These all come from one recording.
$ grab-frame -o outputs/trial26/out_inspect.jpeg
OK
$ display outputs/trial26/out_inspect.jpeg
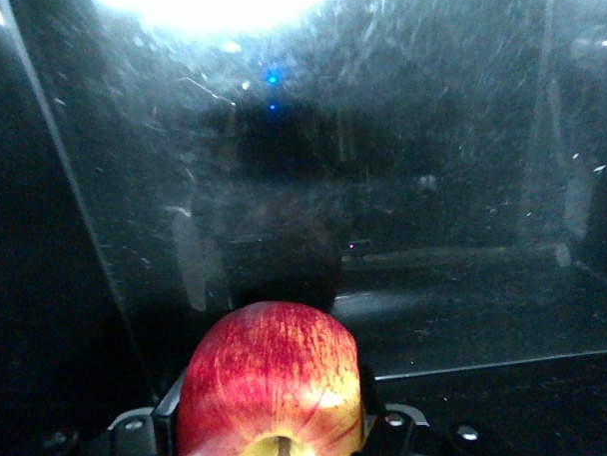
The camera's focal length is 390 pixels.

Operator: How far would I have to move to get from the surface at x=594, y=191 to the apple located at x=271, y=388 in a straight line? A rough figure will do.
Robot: Approx. 6 inches.
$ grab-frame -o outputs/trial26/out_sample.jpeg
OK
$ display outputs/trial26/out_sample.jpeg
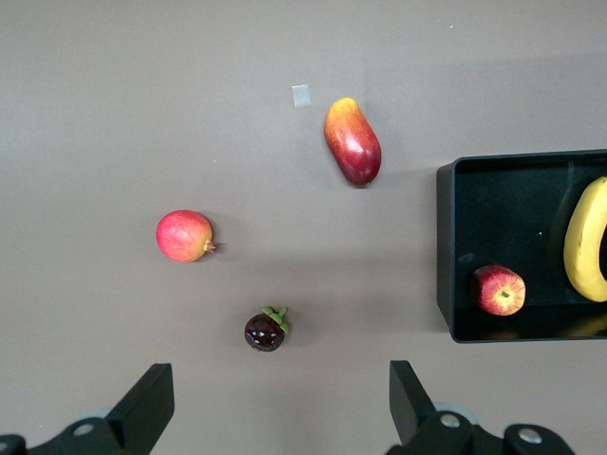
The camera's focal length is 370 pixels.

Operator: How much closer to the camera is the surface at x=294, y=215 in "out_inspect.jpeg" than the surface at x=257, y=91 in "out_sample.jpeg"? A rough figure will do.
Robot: 14 inches.
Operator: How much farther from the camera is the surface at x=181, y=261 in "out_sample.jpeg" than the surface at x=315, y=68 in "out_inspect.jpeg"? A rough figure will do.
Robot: 15 inches.
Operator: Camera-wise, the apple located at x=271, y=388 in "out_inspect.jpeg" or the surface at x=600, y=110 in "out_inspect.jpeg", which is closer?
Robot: The apple located at x=271, y=388 in "out_inspect.jpeg".
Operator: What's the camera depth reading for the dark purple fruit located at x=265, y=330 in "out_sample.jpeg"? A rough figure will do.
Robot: Approx. 21 inches.
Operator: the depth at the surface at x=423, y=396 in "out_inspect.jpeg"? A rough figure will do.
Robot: Approx. 8 inches.
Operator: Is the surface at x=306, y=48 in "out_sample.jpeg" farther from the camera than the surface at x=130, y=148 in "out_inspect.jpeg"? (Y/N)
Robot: Y.
